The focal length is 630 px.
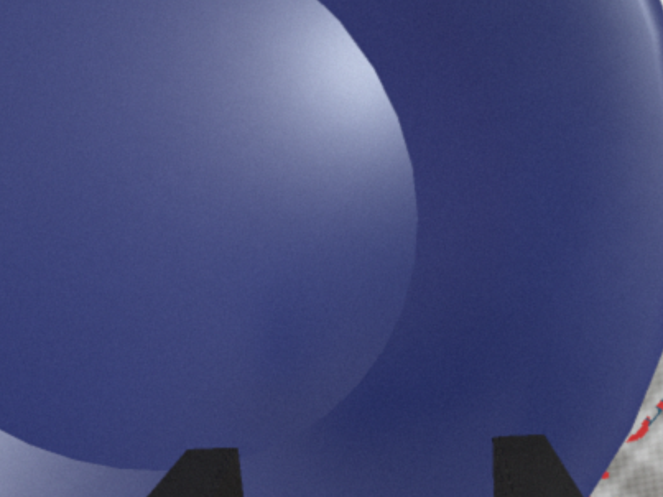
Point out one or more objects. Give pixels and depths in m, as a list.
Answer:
- plate (260, 203): 0.117 m

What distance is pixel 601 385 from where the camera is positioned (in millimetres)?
102

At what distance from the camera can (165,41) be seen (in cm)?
10.9

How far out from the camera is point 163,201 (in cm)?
11.9

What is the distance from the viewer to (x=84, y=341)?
0.130m

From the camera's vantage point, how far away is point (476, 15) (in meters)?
0.094

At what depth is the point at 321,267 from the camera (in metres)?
0.119

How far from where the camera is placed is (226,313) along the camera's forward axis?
4.90 inches
